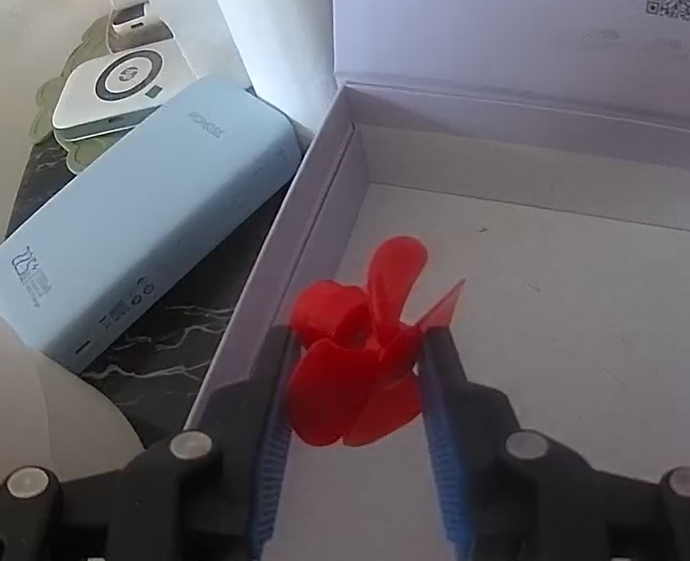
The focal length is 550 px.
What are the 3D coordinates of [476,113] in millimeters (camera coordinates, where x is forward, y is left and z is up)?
(176, -45, 56)

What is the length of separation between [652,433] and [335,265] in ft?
0.430

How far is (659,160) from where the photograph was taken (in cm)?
16.5

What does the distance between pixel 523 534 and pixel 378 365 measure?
49 mm

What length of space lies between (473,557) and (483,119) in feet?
0.478

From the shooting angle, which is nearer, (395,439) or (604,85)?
(604,85)

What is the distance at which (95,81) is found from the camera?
0.275 m

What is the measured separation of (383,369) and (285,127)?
5.59 inches

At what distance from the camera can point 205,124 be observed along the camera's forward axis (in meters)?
0.227

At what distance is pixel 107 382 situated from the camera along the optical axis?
20.8 centimetres

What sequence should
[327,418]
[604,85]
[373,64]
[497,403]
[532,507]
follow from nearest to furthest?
[532,507] → [497,403] → [327,418] → [604,85] → [373,64]

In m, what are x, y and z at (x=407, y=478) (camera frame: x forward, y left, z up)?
(0.170, -0.020, -0.065)

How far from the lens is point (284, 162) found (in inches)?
8.87

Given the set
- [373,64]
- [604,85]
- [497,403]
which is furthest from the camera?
[373,64]

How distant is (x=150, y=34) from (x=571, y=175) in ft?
0.822

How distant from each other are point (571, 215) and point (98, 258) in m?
0.189

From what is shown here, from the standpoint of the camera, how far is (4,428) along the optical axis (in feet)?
0.331

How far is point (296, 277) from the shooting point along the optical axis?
176 mm

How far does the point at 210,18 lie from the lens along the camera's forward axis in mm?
216

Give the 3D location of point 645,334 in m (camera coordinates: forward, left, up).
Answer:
(0.177, -0.108, -0.023)

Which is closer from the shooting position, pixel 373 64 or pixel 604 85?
pixel 604 85

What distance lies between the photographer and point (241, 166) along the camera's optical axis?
0.704 ft
